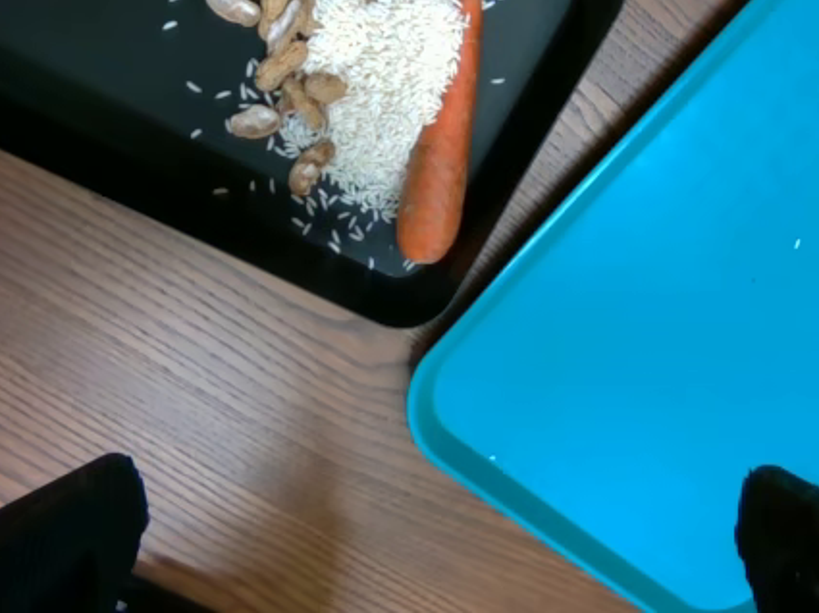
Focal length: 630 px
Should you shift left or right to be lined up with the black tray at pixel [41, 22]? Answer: left
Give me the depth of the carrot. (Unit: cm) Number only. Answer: 27.6
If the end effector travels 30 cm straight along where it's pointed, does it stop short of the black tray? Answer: No
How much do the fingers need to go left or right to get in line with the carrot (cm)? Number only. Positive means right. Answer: -0.3
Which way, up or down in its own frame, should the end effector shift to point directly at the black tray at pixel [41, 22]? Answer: up
